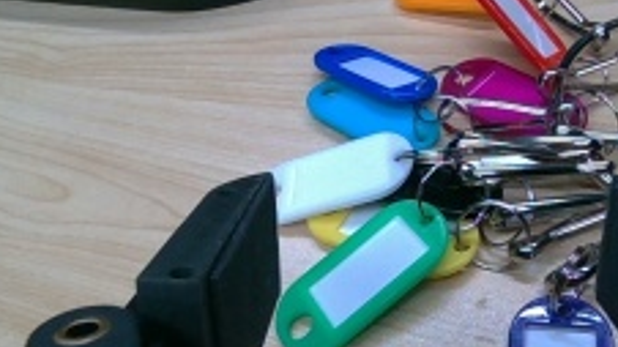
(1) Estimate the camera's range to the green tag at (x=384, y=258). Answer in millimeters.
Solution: 139
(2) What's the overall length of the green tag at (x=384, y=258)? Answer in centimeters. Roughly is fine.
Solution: 5
